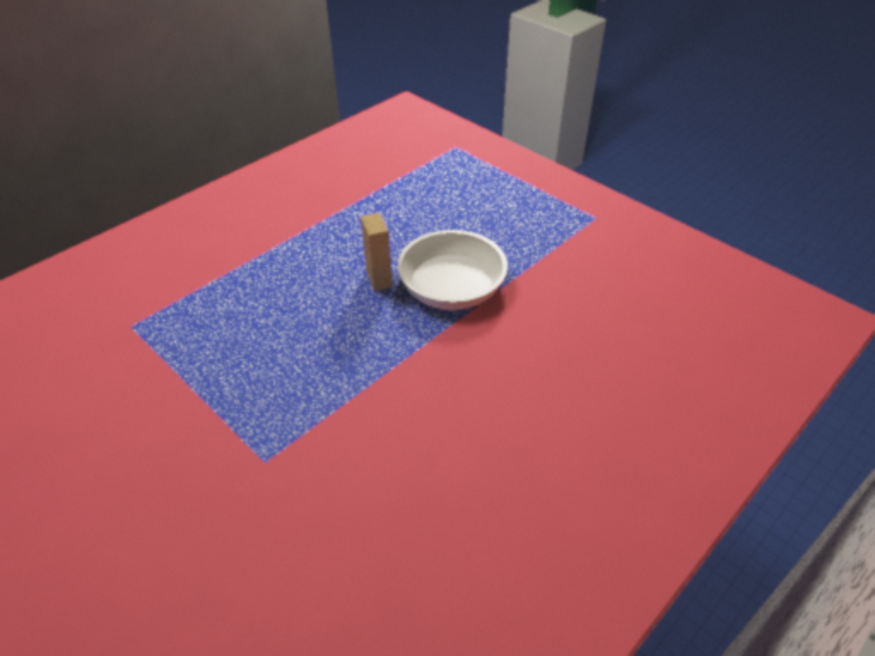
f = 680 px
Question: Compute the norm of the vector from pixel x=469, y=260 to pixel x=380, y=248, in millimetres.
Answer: 122 mm.

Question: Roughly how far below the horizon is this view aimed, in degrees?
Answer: 46 degrees.

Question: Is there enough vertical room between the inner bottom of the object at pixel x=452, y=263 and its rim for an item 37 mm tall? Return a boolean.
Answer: False

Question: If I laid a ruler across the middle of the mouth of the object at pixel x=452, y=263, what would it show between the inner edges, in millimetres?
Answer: 112 mm.

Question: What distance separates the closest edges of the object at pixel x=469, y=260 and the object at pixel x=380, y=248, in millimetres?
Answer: 7 mm.

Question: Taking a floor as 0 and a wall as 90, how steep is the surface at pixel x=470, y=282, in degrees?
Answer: 0 degrees.

